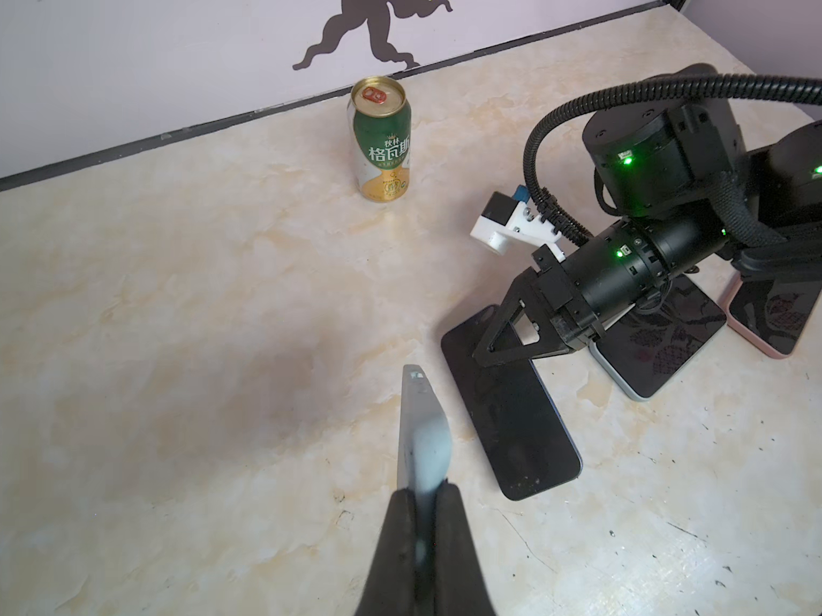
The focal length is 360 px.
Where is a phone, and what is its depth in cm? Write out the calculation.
Pixel: (529, 447)
Edges: (470, 418), (544, 387)
Size in pixels = sqrt((544 - 470)^2 + (418 - 387)^2) = 80 px
Real size: about 7.3 cm
Distance = focal length * real size / size in pixels = 360 * 7.3 / 80 = 32.9 cm
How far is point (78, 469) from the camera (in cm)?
30.9
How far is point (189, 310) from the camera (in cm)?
37.4
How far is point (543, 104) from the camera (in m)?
0.53
